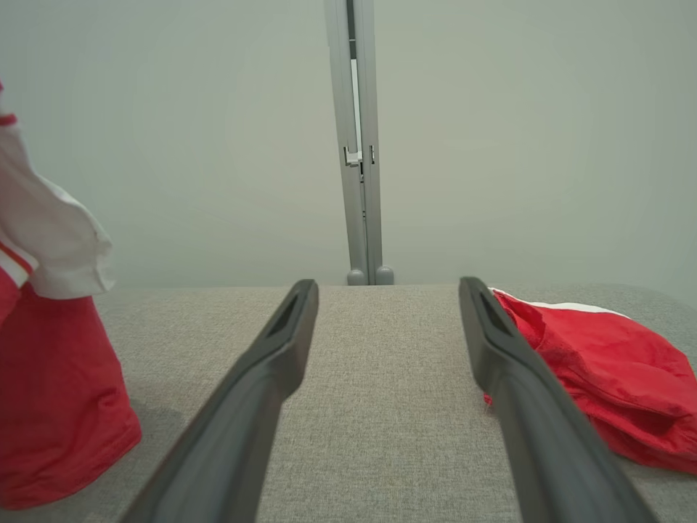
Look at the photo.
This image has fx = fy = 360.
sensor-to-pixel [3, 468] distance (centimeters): 20.7
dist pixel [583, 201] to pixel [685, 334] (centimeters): 35.5
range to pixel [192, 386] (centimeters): 30.2
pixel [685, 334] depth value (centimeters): 33.5
